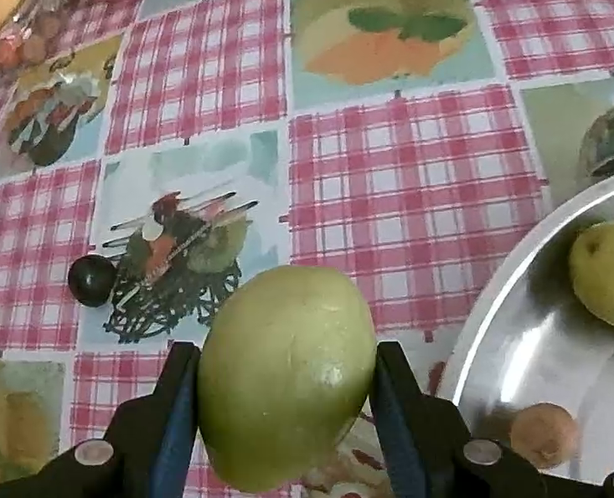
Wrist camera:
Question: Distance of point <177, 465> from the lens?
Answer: About 0.088m

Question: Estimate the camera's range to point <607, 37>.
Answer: About 0.244m

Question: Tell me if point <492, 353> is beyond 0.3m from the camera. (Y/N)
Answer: N

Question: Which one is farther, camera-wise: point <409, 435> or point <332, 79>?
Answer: Point <332, 79>

